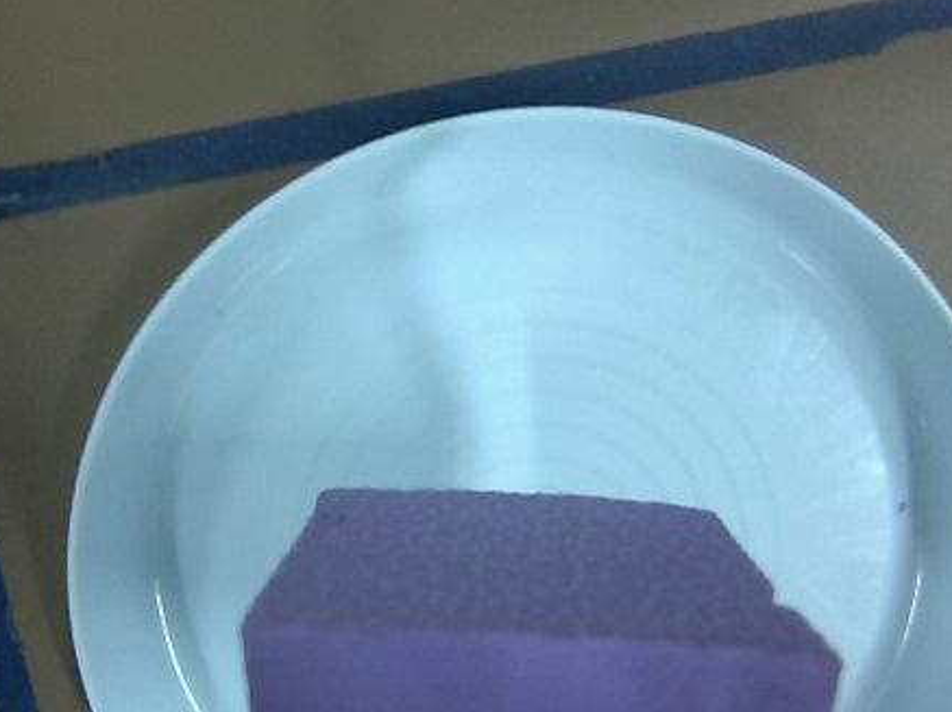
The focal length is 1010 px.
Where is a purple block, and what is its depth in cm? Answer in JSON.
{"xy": [532, 649], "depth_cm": 10.2}
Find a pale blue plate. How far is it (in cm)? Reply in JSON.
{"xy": [554, 323], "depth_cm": 20.7}
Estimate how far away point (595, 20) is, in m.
0.197
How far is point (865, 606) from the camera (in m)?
0.218
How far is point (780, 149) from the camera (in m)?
0.203
